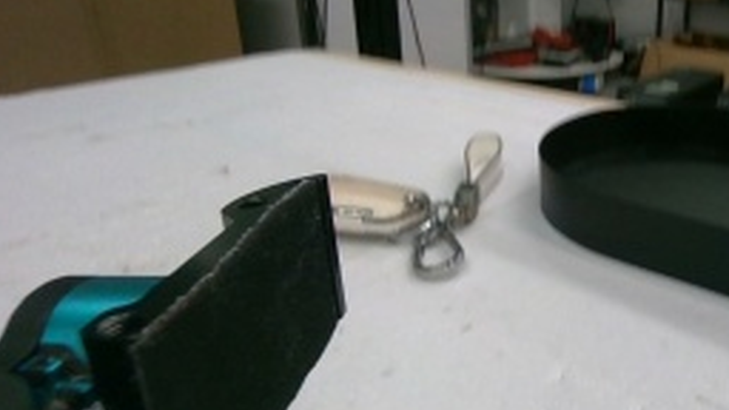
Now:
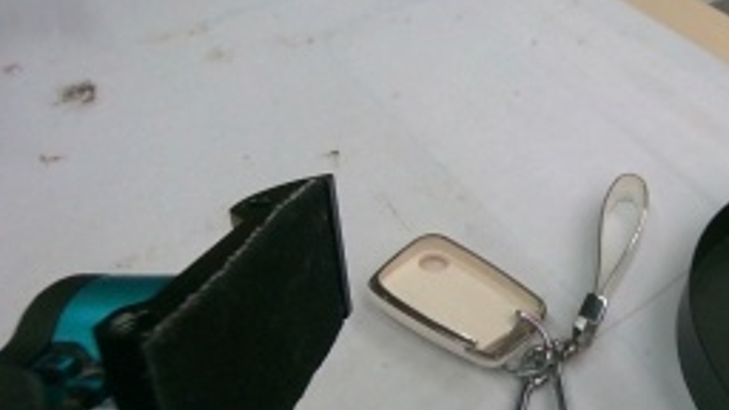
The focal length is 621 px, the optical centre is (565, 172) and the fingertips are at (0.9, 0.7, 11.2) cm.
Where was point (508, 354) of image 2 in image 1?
[402, 221]
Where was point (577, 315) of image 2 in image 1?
[456, 191]
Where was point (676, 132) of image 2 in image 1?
[521, 127]
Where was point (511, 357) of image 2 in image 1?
[405, 225]
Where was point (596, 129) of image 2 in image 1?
[454, 132]
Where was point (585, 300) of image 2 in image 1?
[461, 183]
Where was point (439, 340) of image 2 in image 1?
[340, 223]
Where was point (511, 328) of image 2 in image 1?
[401, 210]
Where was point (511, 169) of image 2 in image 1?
[385, 155]
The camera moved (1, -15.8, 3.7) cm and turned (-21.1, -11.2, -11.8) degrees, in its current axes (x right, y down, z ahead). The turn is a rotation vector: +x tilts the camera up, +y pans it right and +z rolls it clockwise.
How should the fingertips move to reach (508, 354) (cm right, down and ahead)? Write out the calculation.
Match in image 1: (402, 221)
Lens distortion: small
Without the rotation = (402, 221) rotated by (21.1, 11.2, 11.8) degrees = (540, -33)
Shift in y = -33 - 354 = -387 px
Pixels from centre = -33 - 172 = -205 px
Depth = (focal length * move down - pixels from centre * move ahead) / shift = (621 * (-15.8) - (-205) * 3.7) / (-387) = (-9811.8 - (-758.5)) / (-387) = -9053.3 / (-387) = 23.4 cm
Right of the camera = (x - centre x) * depth / focal length = (508 - 565) * 23.4 / 621 = -2.1 cm
Down from the camera = (y - centre y) * depth / focal length = (354 - 172) * 23.4 / 621 = 6.9 cm
Offset = (right, down, depth) - fingertips = (-2.1, 6.9, 23.4) - (0.9, 0.7, 11.2) = (-3.0, 6.2, 12.2) cm
Between the fingers? no
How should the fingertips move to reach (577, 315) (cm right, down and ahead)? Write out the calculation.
Match in image 1: (456, 191)
Lens distortion: small
Without the rotation = (456, 191) rotated by (21.1, 11.2, 11.8) degrees = (599, -55)
Shift in y = -55 - 315 = -370 px
Pixels from centre = -55 - 172 = -227 px
Depth = (focal length * move down - pixels from centre * move ahead) / shift = (621 * (-15.8) - (-227) * 3.7) / (-370) = (-9811.8 - (-839.9)) / (-370) = -8971.9 / (-370) = 24.2 cm
Right of the camera = (x - centre x) * depth / focal length = (577 - 565) * 24.2 / 621 = 0.5 cm
Down from the camera = (y - centre y) * depth / focal length = (315 - 172) * 24.2 / 621 = 5.6 cm
Offset = (right, down, depth) - fingertips = (0.5, 5.6, 24.2) - (0.9, 0.7, 11.2) = (-0.4, 4.9, 13.0) cm
Between the fingers? no
